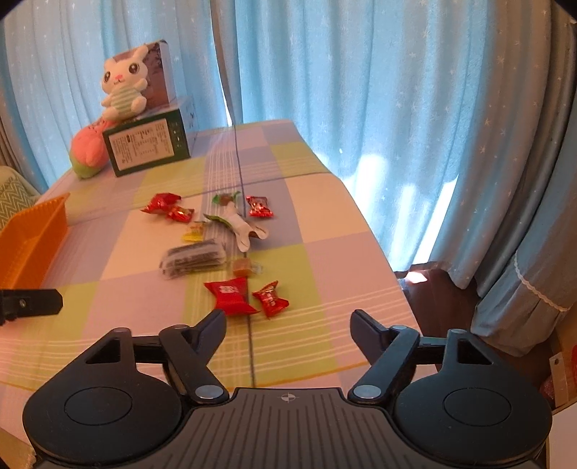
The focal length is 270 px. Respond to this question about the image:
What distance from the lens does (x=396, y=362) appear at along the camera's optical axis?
2.70 inches

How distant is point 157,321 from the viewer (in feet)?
0.899

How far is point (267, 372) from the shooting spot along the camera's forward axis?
231mm

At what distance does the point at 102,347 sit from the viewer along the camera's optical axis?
68 millimetres

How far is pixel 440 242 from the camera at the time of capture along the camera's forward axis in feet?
3.645

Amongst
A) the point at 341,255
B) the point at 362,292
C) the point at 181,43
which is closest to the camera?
the point at 362,292

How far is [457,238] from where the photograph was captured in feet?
3.564

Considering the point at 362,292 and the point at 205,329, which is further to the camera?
the point at 362,292

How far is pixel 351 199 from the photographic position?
42.3 cm

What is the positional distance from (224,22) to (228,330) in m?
0.805

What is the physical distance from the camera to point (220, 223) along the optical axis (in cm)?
39.8

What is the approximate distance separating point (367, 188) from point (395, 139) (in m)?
0.222

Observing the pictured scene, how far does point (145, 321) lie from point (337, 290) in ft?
0.734

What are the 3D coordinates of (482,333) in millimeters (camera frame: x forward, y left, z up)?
(950, -885, -382)

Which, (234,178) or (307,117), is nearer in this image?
(234,178)

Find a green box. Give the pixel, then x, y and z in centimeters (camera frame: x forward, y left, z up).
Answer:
[145,145], at (53.9, 33.4, 24.4)

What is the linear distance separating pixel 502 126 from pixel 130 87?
118.0 centimetres

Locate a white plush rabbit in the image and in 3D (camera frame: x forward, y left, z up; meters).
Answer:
(124, 88), at (0.461, 0.382, 0.377)

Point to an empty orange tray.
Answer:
(32, 237)

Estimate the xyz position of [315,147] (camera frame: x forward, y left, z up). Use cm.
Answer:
(87.9, -9.4, 35.1)
